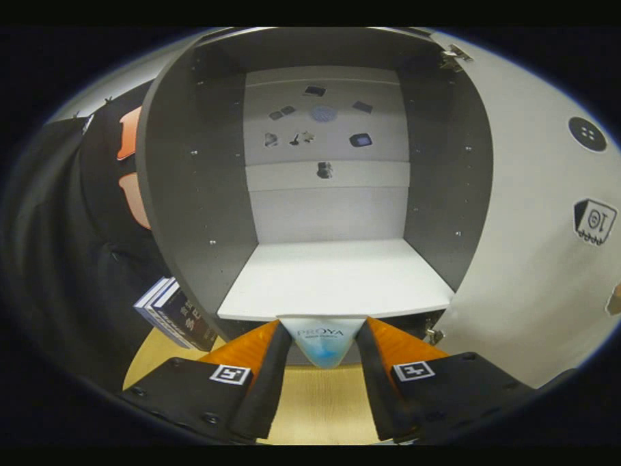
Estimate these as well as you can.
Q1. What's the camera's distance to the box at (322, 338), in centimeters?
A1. ~13 centimeters

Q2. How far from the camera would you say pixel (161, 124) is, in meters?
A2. ~0.19 meters

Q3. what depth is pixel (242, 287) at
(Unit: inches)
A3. ~14 inches

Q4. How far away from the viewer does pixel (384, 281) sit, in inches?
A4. ~14 inches

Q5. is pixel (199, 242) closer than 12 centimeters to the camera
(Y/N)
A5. N

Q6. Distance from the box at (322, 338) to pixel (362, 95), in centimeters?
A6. ~52 centimeters

